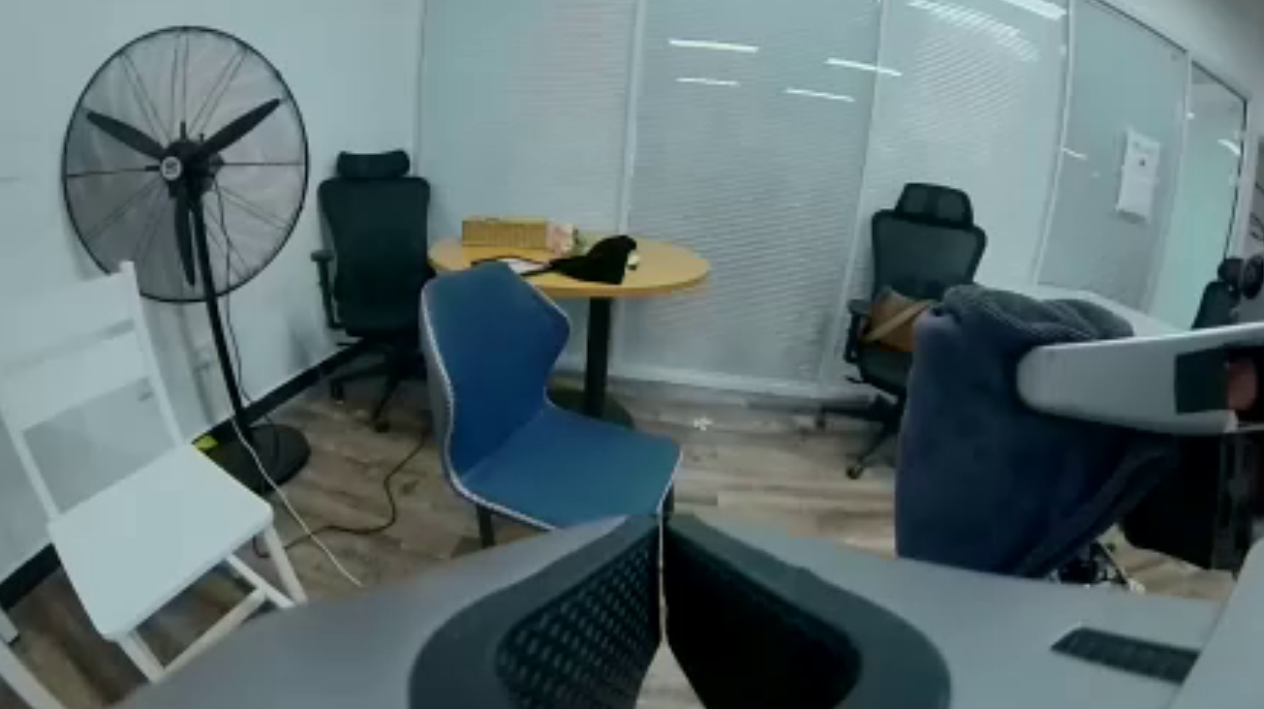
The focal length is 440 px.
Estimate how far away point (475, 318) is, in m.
0.85
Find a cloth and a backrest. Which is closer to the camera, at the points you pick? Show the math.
Cloth: pixel (1001, 489), depth: about 13.4 cm
Backrest: pixel (495, 338), depth: about 90.2 cm
Depths: 13.4 < 90.2
Closer to the camera: cloth
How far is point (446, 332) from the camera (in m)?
0.76
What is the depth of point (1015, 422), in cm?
13.0
